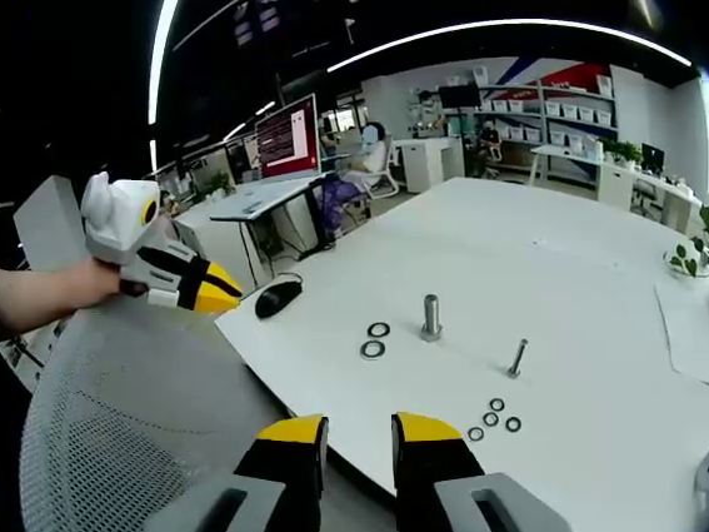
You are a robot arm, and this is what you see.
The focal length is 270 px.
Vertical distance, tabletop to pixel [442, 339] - 0.0 centimetres
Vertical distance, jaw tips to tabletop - 15.7 centimetres
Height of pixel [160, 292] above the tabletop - 20.6 centimetres
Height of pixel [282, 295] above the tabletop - 1.5 centimetres
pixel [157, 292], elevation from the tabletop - 20.8 centimetres
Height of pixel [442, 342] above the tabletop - 0.0 centimetres
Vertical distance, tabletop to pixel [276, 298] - 1.7 centimetres
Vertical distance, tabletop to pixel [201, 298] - 18.0 centimetres
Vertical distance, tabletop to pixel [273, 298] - 1.9 centimetres
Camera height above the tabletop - 27.6 centimetres
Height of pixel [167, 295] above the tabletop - 20.0 centimetres
